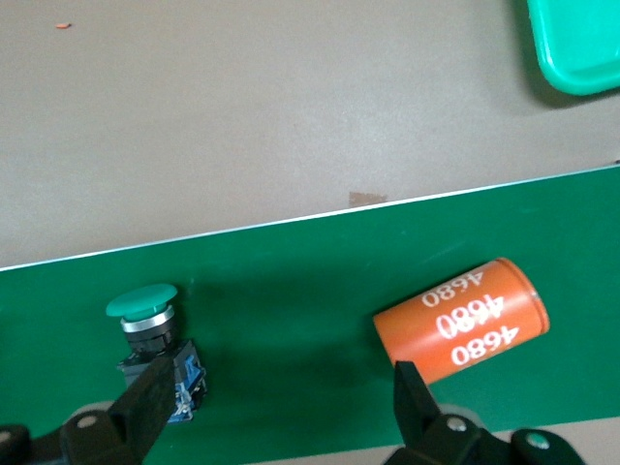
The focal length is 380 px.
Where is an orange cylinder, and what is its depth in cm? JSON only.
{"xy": [487, 310], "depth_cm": 19.5}
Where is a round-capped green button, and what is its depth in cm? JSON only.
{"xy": [139, 304], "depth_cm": 21.5}
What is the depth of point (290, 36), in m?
0.287
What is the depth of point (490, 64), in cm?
27.9
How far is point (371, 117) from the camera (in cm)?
28.8
